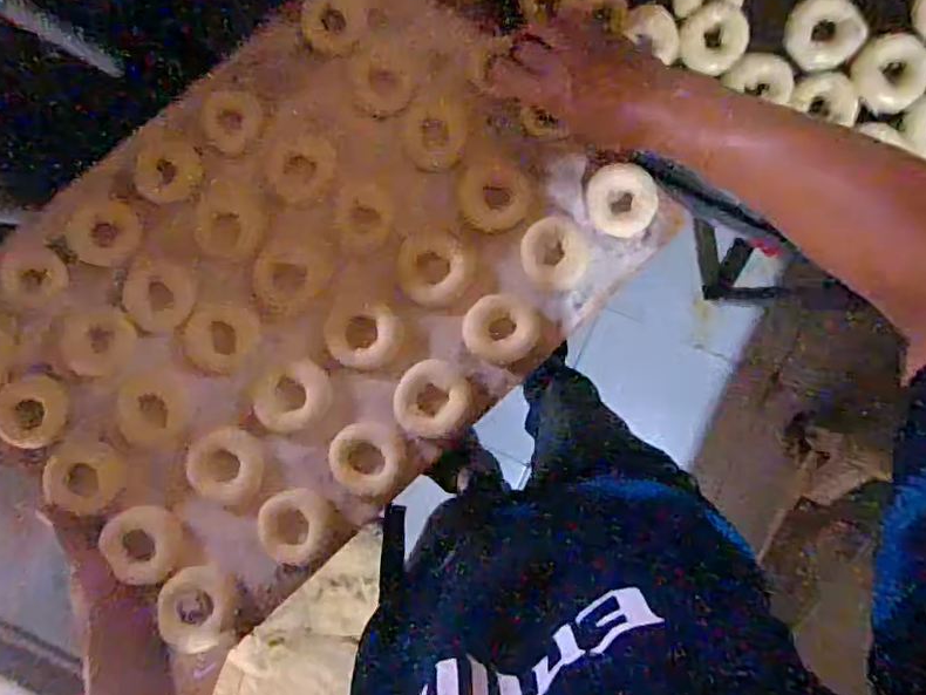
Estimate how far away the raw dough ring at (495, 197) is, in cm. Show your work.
Opposite edges: (458, 197), (532, 197)
Real size ≈ 6.9 cm
Size in pixels = 532 - 458 = 74 px
Focal length ≈ 680 px
Depth = focal length * real size / size in pixels = 680 * 6.9 / 74 = 63.4 cm
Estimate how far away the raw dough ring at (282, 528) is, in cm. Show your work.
Opposite edges: (293, 488), (293, 566)
Real size ≈ 6.9 cm
Size in pixels = 566 - 488 = 78 px
Depth = focal length * real size / size in pixels = 680 * 6.9 / 78 = 60.2 cm
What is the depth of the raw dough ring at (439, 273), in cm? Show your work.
Opposite edges: (397, 266), (472, 266)
Real size ≈ 6.9 cm
Size in pixels = 472 - 397 = 75 px
Depth = focal length * real size / size in pixels = 680 * 6.9 / 75 = 62.6 cm
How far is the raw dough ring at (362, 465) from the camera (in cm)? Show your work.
Opposite edges: (366, 421), (366, 497)
Real size ≈ 6.8 cm
Size in pixels = 497 - 421 = 76 px
Depth = focal length * real size / size in pixels = 680 * 6.8 / 76 = 60.8 cm
